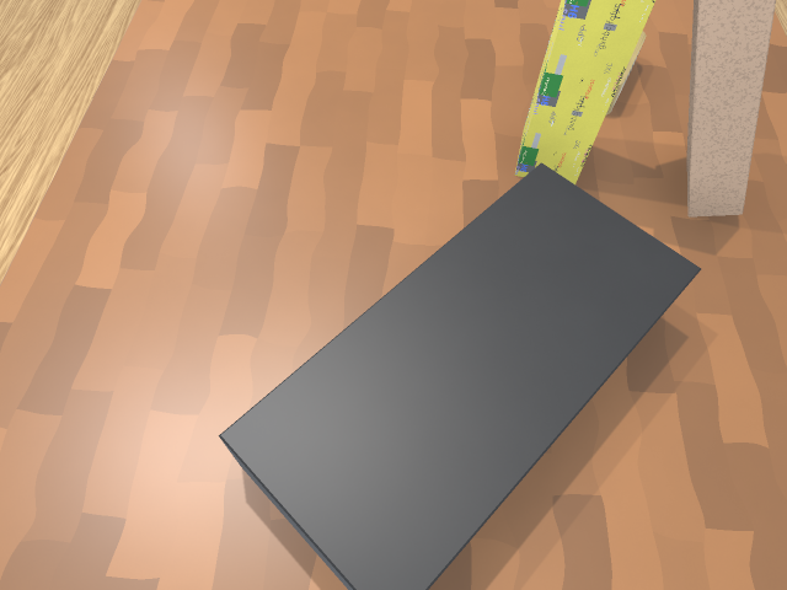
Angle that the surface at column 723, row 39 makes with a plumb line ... 0°
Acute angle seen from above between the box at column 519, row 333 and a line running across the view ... 45°
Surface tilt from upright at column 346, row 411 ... 90°
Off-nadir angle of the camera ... 31°
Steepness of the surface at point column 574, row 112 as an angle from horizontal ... 90°
